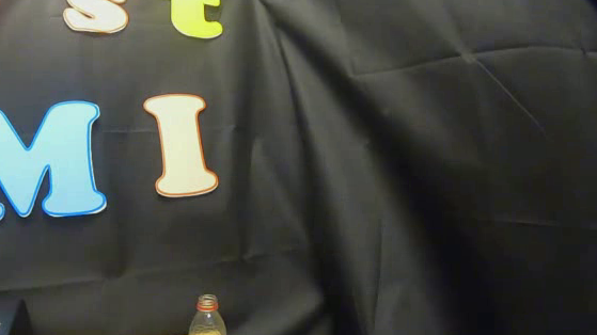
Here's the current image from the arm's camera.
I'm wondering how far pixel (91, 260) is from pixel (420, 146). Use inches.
30.5
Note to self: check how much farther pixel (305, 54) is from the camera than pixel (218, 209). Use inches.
8.0
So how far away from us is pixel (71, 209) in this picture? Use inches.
22.8
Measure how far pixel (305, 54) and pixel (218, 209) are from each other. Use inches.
23.3
